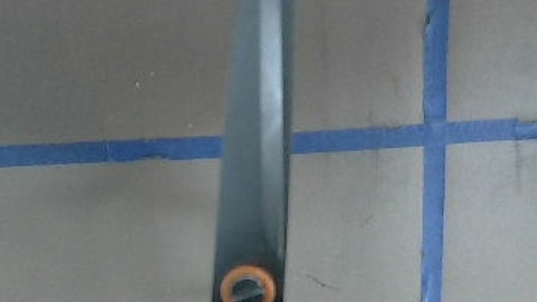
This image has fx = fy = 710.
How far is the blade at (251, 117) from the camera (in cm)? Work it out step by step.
Physical size ≈ 1.2 cm
Opposite edges: (226, 117), (288, 119)
Apparent size = √((288 − 226)² + (119 − 117)²) = 62 px
Depth = focal length × physical size / apparent size = 710 × 1.2 / 62 = 13.7 cm
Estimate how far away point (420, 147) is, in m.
0.315
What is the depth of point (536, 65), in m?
0.307
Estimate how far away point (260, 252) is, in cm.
13.5
